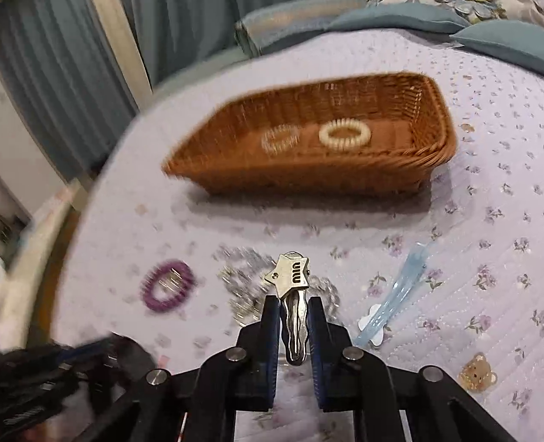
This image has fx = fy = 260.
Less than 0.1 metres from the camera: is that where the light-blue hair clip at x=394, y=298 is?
No

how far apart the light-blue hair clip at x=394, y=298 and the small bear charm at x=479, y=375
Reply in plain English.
Straight-line distance, the light-blue hair clip at x=394, y=298 to the small bear charm at x=479, y=375: 0.074 metres.

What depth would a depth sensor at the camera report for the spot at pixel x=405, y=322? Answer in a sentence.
Looking through the camera, the spot at pixel x=405, y=322 is about 0.130 metres away.

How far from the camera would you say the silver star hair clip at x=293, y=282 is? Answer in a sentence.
The distance between the lens and the silver star hair clip at x=293, y=282 is 0.122 metres.

